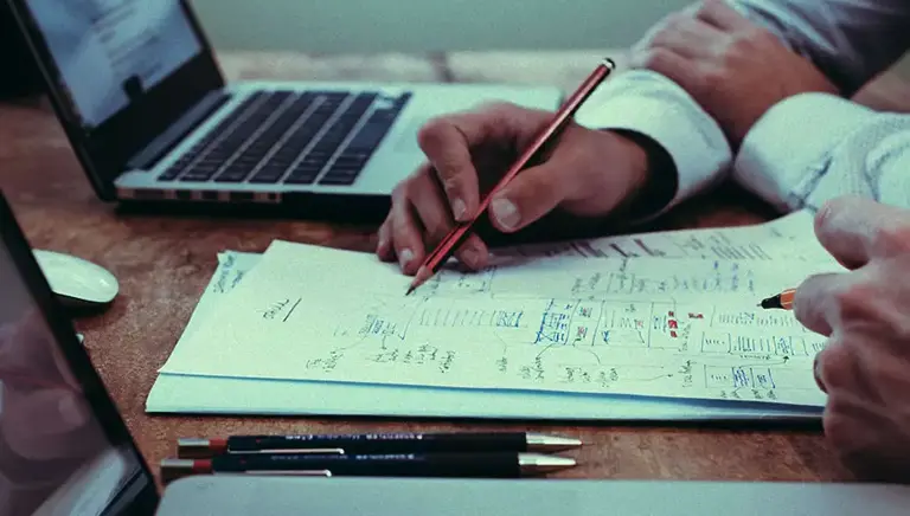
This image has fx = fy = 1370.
check: width of the shirt cuff at <662, 127> < 0.03 m? (Y/N) N
How much does the pen on desk at <367, 466> measure along its longest side? In meters, please. Along its longest axis, the pen on desk at <367, 466> measures 0.142 m.
Which is closer to the camera if you compare the shirt cuff at <662, 127> and the paper notepad at <513, 327>? Checking the shirt cuff at <662, 127> against the paper notepad at <513, 327>, the one with less depth is the paper notepad.
